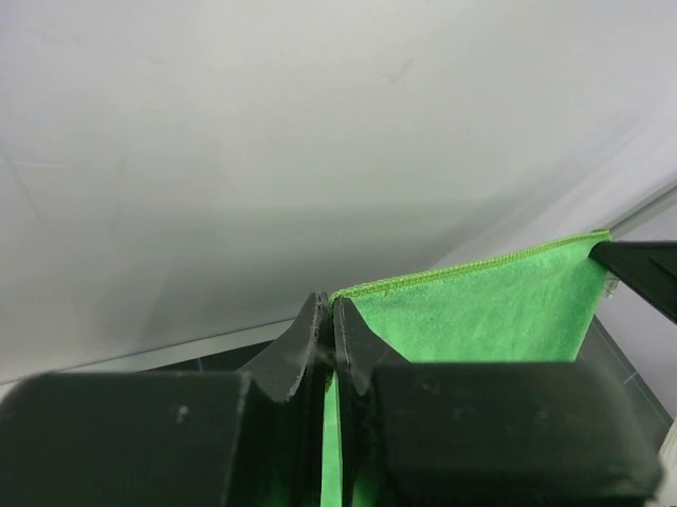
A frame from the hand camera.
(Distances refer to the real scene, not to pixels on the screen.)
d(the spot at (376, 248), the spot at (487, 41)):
17 cm.
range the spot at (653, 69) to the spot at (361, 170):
23 cm.
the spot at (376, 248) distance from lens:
32 cm.
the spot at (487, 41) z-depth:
18 cm.
